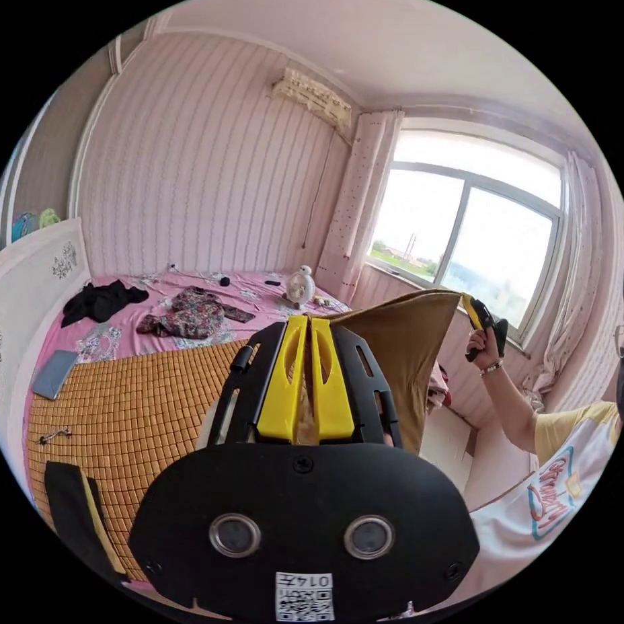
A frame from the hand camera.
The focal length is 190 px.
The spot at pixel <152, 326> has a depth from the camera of 2ft.
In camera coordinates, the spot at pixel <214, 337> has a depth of 3ft.
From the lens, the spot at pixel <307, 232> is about 7ft away.
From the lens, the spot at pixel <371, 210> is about 6ft away.
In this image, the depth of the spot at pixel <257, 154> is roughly 4ft.
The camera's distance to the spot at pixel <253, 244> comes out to 6ft.
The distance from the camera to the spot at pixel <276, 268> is 7ft.
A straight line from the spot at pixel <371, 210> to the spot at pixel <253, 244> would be 4ft long.
